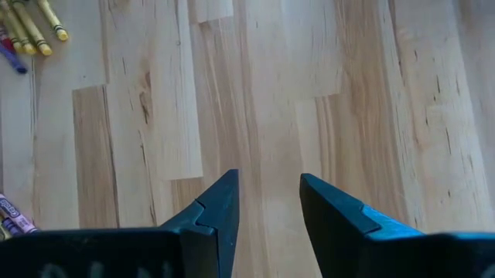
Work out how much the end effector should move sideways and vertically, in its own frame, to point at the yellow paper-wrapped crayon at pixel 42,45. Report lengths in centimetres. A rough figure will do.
23 to the left / 6 up
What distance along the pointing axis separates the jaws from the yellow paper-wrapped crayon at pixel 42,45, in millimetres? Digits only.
181
